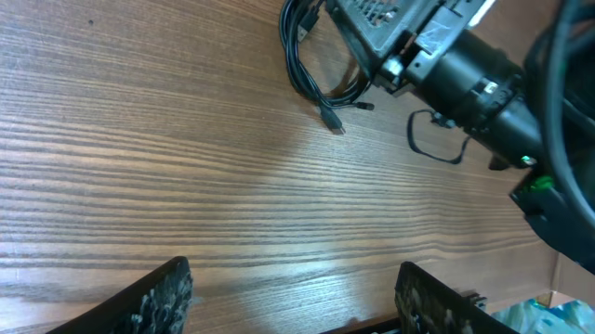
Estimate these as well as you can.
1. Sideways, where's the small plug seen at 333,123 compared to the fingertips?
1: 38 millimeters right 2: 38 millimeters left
1
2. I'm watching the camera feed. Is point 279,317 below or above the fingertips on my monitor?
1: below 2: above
1
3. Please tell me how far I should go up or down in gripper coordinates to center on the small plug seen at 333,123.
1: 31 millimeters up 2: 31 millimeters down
2
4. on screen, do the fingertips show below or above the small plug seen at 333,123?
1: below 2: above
1
